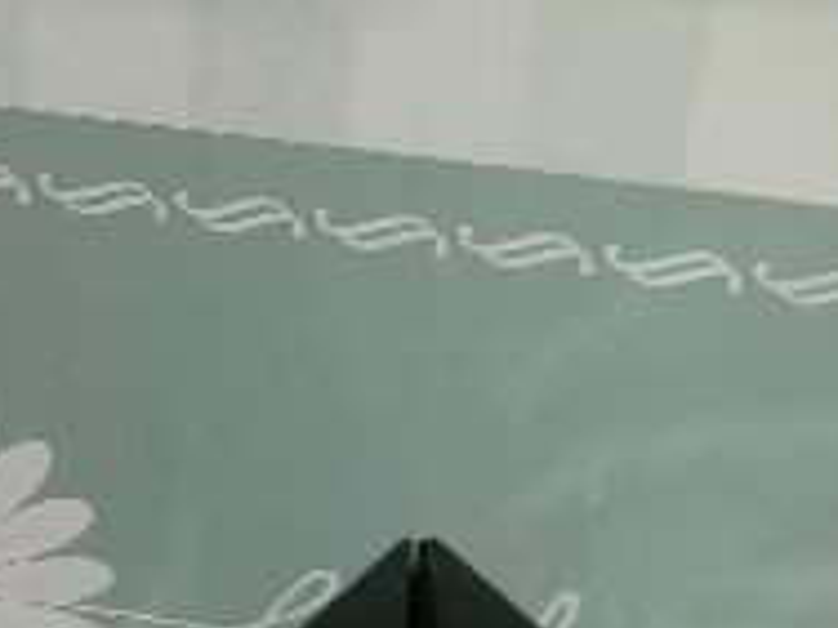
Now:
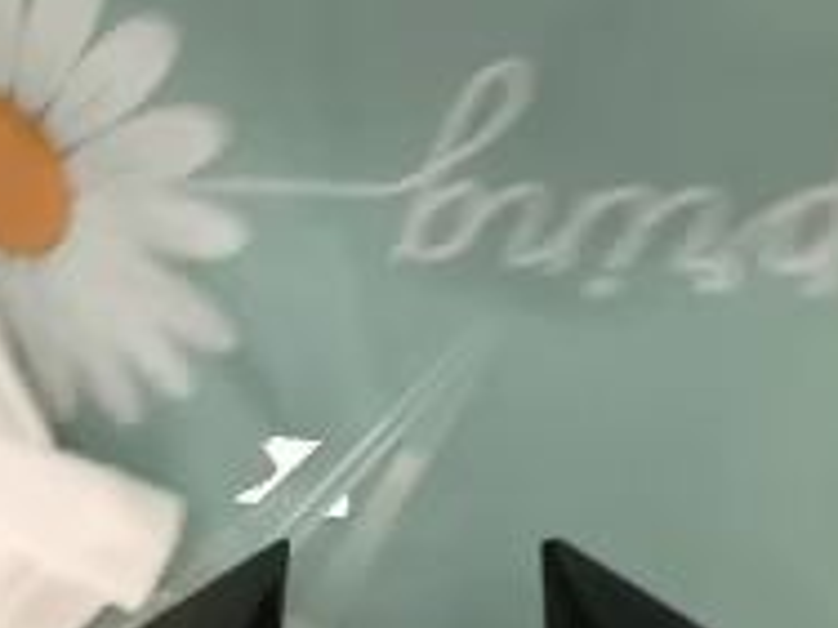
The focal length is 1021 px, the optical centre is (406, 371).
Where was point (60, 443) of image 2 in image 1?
out of view
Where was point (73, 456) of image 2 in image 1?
out of view
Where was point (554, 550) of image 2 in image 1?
on the gripper
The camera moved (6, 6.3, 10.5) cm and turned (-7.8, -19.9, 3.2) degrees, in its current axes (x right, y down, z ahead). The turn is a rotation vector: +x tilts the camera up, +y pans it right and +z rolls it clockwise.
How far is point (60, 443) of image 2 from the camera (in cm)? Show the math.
In image 1: out of view, so can't triangulate
Depth ≈ 27.0 cm
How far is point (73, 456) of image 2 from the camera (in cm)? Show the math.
In image 1: out of view, so can't triangulate
Depth ≈ 26.5 cm
